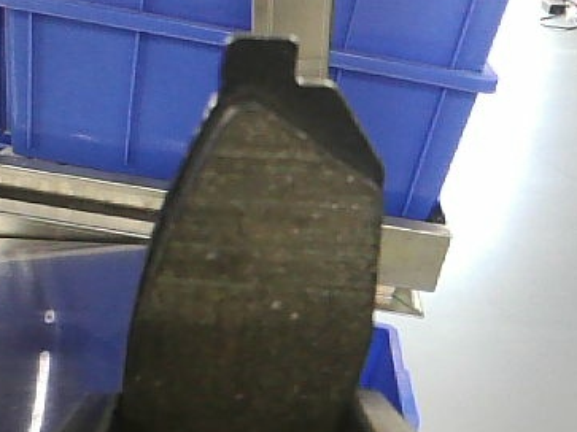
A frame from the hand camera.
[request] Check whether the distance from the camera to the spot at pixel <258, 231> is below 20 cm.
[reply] yes
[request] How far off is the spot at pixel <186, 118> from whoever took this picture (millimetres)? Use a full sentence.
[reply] The camera is separated from the spot at pixel <186, 118> by 772 mm.
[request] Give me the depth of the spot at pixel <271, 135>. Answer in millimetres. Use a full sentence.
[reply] The distance from the camera to the spot at pixel <271, 135> is 109 mm.
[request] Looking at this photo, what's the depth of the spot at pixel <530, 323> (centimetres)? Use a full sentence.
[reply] The distance from the camera to the spot at pixel <530, 323> is 212.2 cm.
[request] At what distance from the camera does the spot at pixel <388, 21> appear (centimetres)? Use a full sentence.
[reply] Along the camera's viewing axis, the spot at pixel <388, 21> is 73.3 cm out.
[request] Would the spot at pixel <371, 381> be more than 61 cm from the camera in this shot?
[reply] yes
